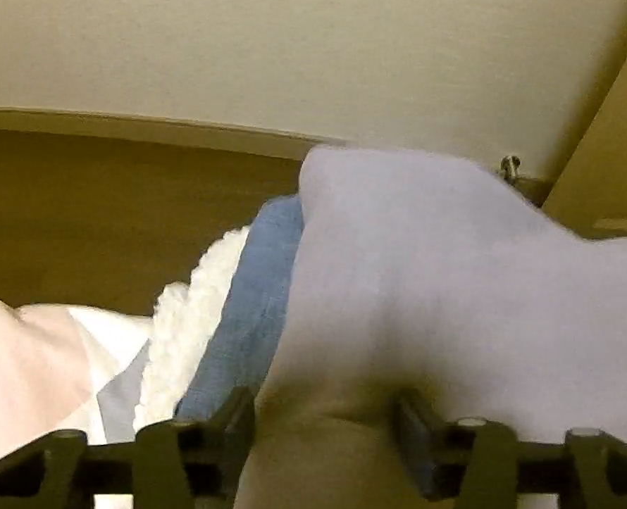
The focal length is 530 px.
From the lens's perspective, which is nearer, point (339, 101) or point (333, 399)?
point (333, 399)

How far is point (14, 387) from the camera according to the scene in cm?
29.2

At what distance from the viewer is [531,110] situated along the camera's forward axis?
1180mm

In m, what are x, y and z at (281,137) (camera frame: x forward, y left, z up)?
(1.297, 0.081, 0.293)

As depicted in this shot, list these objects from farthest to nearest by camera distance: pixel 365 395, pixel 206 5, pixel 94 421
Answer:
pixel 206 5
pixel 94 421
pixel 365 395

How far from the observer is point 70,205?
1186mm

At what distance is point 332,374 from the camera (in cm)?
14.3

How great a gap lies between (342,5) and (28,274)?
2.973 feet

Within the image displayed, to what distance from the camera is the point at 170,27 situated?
1.08m

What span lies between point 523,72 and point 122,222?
995 millimetres

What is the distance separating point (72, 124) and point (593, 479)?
1.46 meters

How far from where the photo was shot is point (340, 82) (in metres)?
1.18

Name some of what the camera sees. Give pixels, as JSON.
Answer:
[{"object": "pale lavender fleece garment", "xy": [448, 274]}, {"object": "blue folded cloth", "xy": [258, 303]}]

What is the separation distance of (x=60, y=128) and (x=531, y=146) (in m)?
1.26

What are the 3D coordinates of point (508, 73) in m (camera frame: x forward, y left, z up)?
(1.107, -0.446, 0.421)

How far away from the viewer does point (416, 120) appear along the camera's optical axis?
1.25 meters

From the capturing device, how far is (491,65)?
1099 mm
